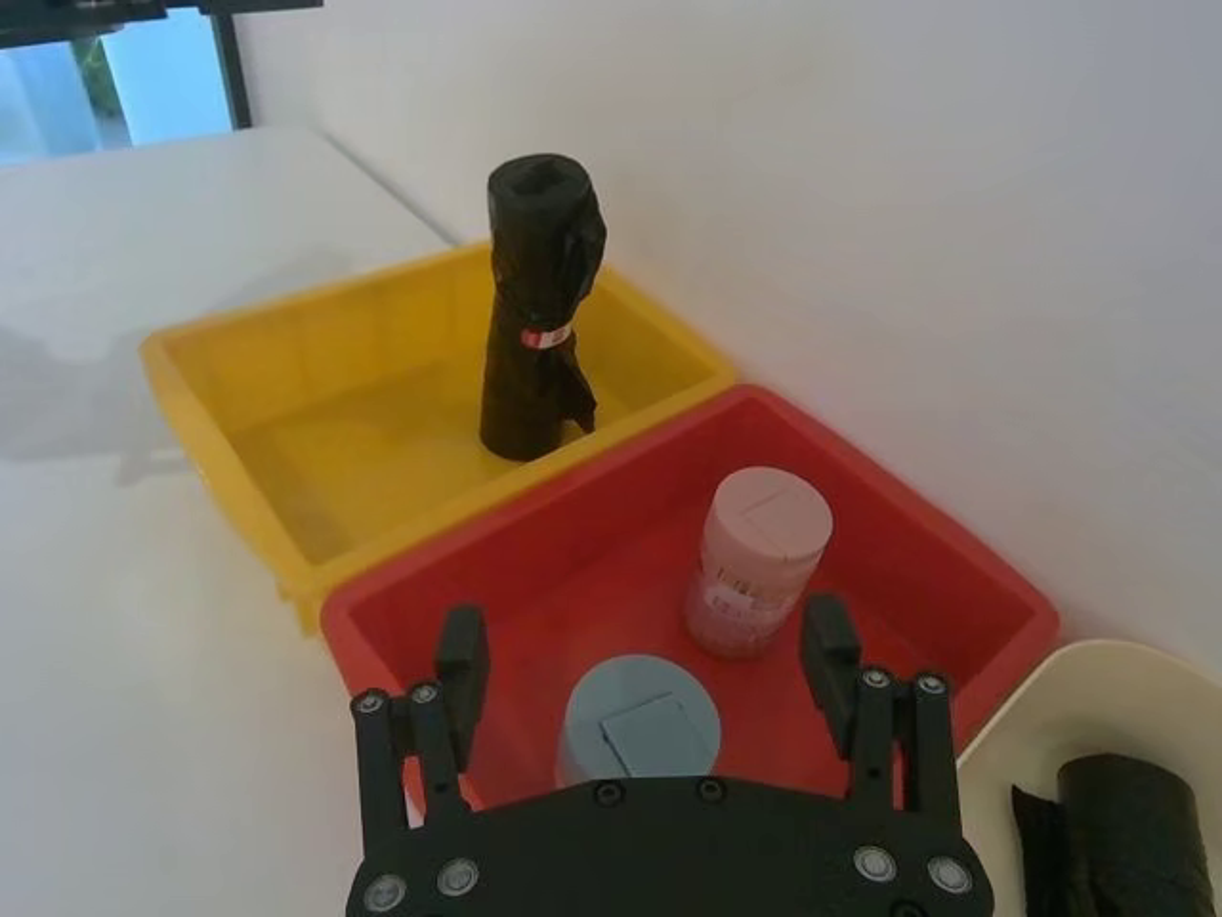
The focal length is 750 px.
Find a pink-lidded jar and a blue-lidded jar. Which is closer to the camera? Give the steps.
Pink-lidded jar: pixel (758, 558), depth: about 29.0 cm
Blue-lidded jar: pixel (638, 719), depth: about 23.0 cm
Comparison: 23.0 < 29.0
Answer: blue-lidded jar
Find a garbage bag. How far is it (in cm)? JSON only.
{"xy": [1121, 835], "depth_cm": 27.0}
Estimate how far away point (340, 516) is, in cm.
37.4
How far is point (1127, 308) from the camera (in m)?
0.260
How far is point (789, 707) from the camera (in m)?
0.330
